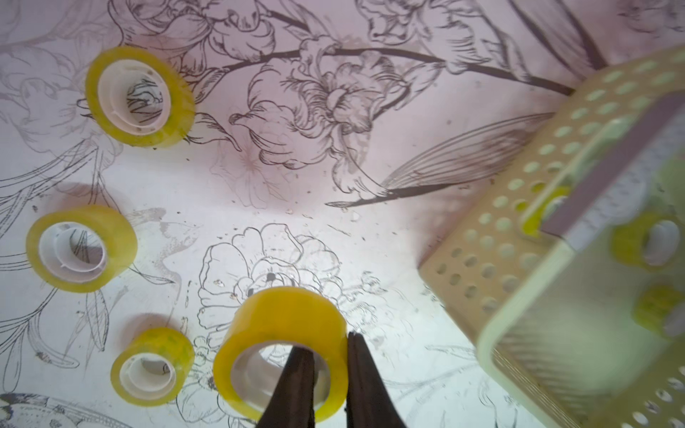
The real-world distance between pixel <289, 100> and pixel <254, 280> is approximately 12.1 cm.
Weighing pixel <232, 185> against the tape roll near <282, 325> for camera distance, the nearer is the tape roll near <282, 325>.
The estimated depth of pixel <374, 184> from the camera is 17.4 cm.
Pixel <112, 187> appears at a camera distance of 15.3 cm.
The distance from the camera to pixel <537, 217> is 13.2 cm.
The camera sees pixel <289, 100> at a depth of 15.6 cm.
